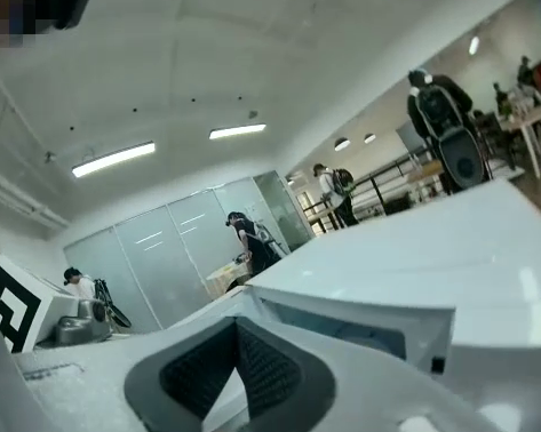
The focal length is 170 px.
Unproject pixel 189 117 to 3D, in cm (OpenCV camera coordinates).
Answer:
(-148.3, -195.6, 287.1)

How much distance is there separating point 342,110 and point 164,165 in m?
3.792

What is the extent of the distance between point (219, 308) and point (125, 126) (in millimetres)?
3386

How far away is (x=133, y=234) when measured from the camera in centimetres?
248.8

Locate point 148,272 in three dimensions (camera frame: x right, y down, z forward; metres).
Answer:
(-2.133, 0.989, 2.449)

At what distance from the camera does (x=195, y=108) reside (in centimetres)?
277.5

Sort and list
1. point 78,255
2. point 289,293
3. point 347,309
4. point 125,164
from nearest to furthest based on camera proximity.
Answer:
point 347,309 → point 289,293 → point 78,255 → point 125,164

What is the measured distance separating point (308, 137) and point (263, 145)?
1396 mm

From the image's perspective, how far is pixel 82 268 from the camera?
71.21 inches

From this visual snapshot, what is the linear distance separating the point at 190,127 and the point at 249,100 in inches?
55.11

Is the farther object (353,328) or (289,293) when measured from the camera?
(353,328)

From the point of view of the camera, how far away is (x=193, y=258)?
298.3 cm

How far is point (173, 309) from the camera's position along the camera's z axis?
2500 millimetres

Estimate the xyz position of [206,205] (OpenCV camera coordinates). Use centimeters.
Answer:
(-133.0, -24.3, 344.1)

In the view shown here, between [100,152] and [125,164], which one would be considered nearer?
[100,152]

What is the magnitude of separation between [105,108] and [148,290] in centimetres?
309.2

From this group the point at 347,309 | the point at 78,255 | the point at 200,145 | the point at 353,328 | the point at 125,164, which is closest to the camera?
the point at 347,309

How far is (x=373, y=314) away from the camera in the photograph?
4.99 inches

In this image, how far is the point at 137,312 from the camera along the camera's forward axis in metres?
2.136

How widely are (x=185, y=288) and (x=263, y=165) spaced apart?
3549mm

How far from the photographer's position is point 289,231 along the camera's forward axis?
452.0cm

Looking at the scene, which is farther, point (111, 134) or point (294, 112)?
point (294, 112)

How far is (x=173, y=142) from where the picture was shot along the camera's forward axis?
3158 mm
